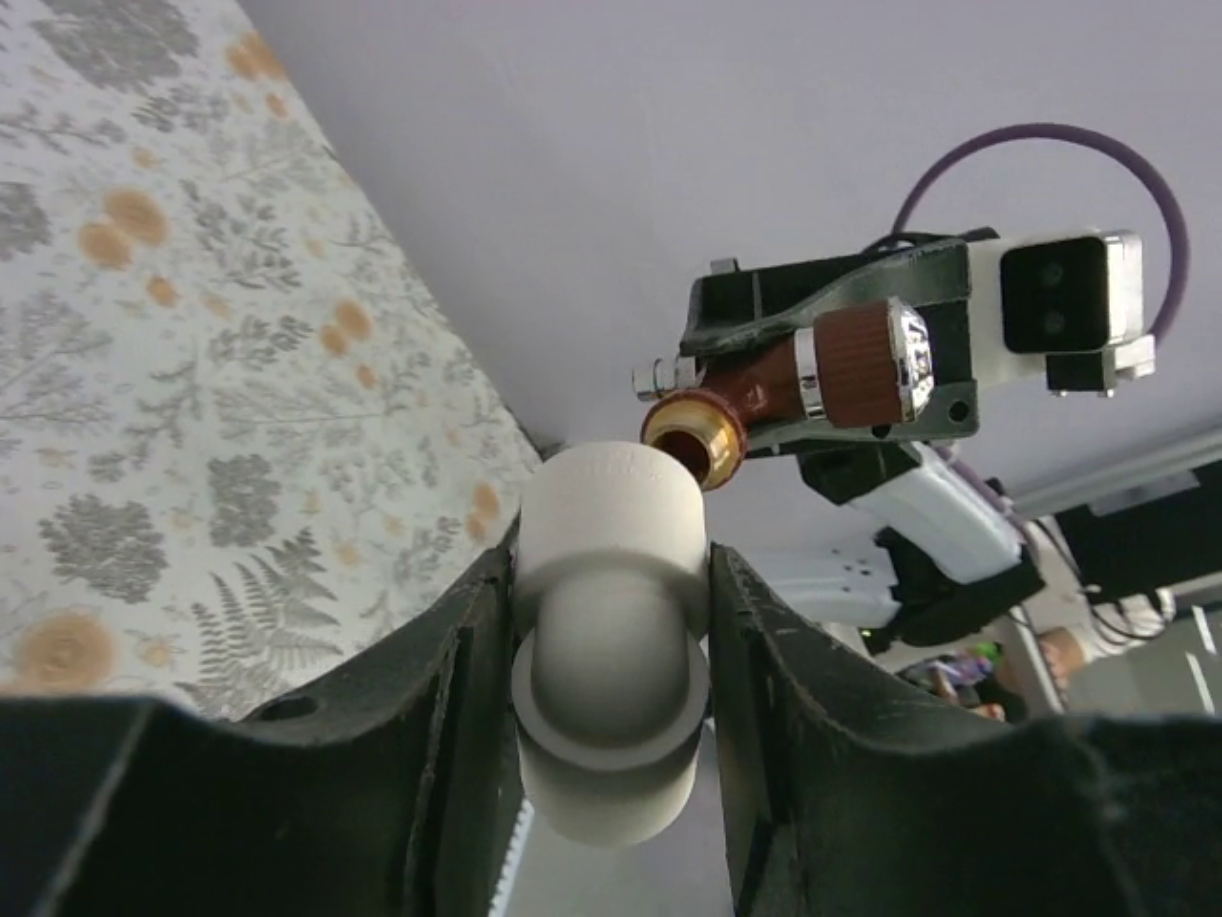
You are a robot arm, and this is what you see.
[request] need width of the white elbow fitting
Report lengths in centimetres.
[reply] approx. 2.9 centimeters
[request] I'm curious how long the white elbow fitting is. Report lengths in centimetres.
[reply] approx. 7.1 centimeters
